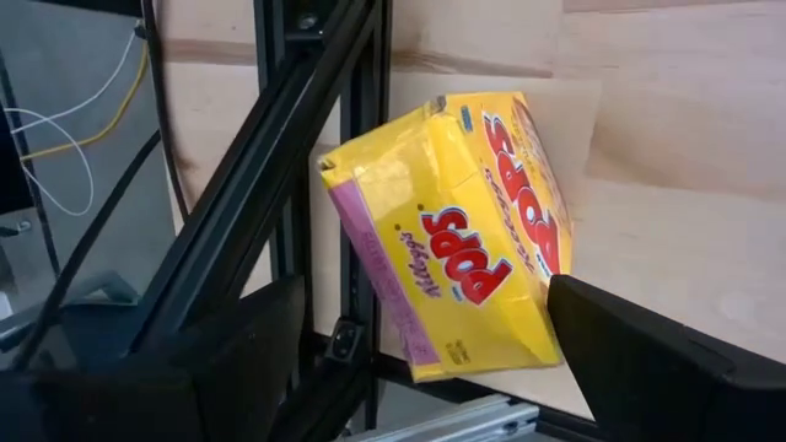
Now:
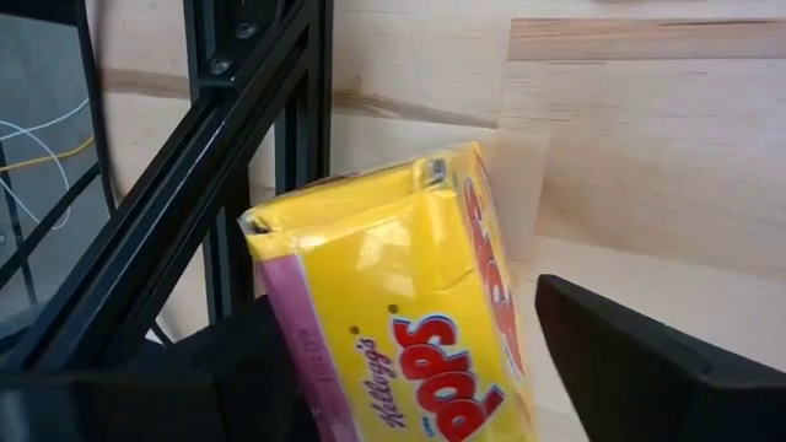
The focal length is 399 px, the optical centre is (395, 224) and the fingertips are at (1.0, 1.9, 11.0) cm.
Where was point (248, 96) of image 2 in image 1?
[333, 49]
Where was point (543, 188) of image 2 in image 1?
[594, 133]
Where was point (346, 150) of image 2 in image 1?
[404, 104]
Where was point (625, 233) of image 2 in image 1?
[673, 172]
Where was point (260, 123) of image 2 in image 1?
[340, 77]
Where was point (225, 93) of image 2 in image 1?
[309, 49]
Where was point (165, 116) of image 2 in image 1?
[226, 82]
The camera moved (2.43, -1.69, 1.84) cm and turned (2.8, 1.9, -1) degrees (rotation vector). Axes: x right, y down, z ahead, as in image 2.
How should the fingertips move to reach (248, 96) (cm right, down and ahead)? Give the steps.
In image 1: (333, 49)
Lens distortion: small
With the camera's turn undone = (333, 49) rotated by (-2.8, -1.9, 1) degrees = (324, 70)
Disparity in x = 324 − 248 = 76 px
Pixels from centre = 324 − 395 = -71 px
Depth = (focal length × move right − pixels from centre × move ahead) / disparity = (399 × 2.43 − (-71) × 1.84) / 76 = (969.57 − (-130.64)) / 76 = 1100.21 / 76 = 14.5 cm
Right of the camera = (x − centre x) × depth / focal length = (248 − 395) × 14.5 / 399 = -5.3 cm
Down from the camera = (y − centre y) × depth / focal length = (96 − 224) × 14.5 / 399 = -4.7 cm
From the fingertips = (right, down, depth) − fingertips = (-5.3, -4.7, 14.5) − (1.0, 1.9, 11.0) = (-6.3, -6.6, 3.5) cm
Is that point where the fingertips would close? no
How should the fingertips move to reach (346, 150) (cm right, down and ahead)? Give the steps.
In image 1: (404, 104)
Lens distortion: small
With the camera's turn undone = (404, 104) rotated by (-2.8, -1.9, 1) degrees = (393, 125)
Disparity in x = 393 − 346 = 47 px
Pixels from centre = 393 − 395 = -2 px
Depth = (focal length × move right − pixels from centre × move ahead) / disparity = (399 × 2.43 − (-2) × 1.84) / 47 = (969.57 − (-3.68)) / 47 = 973.25 / 47 = 20.7 cm
Right of the camera = (x − centre x) × depth / focal length = (346 − 395) × 20.7 / 399 = -2.5 cm
Down from the camera = (y − centre y) × depth / focal length = (150 − 224) × 20.7 / 399 = -3.8 cm
From the fingertips = (right, down, depth) − fingertips = (-2.5, -3.8, 20.7) − (1.0, 1.9, 11.0) = (-3.5, -5.7, 9.7) cm
Is that point where the fingertips would close? no
